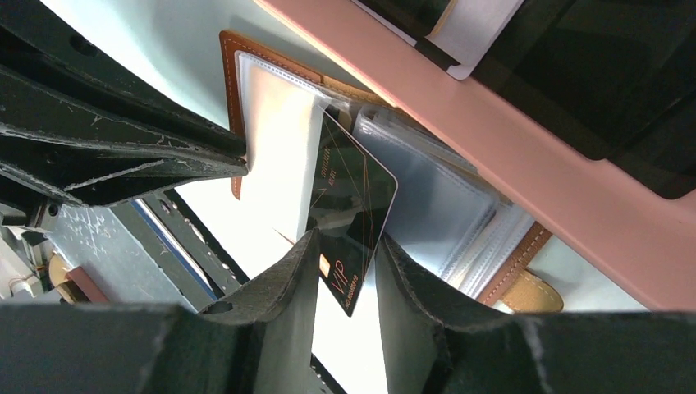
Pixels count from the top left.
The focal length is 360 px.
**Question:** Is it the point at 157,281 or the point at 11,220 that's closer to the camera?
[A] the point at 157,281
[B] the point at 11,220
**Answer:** B

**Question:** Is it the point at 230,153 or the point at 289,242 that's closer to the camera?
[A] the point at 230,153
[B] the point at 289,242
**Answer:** A

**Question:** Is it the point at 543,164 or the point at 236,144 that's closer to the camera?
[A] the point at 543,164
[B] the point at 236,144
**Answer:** A

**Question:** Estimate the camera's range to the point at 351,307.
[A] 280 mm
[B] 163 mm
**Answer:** B

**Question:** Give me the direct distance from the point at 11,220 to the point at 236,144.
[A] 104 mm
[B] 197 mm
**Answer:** A

